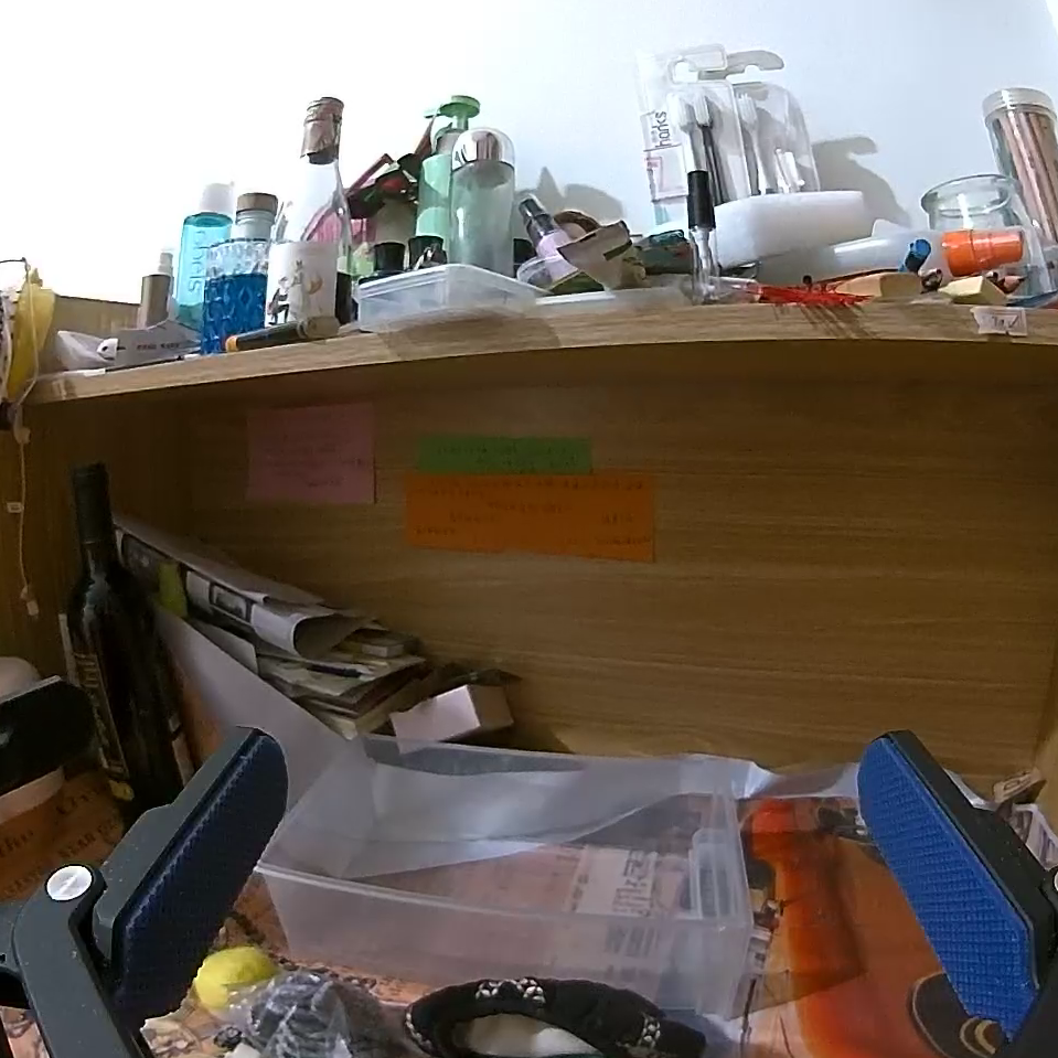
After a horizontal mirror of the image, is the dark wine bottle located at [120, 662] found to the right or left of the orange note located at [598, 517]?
Right
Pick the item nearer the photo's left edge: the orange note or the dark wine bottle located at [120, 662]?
The dark wine bottle
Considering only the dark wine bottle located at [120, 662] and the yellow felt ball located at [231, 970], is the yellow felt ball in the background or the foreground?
The foreground
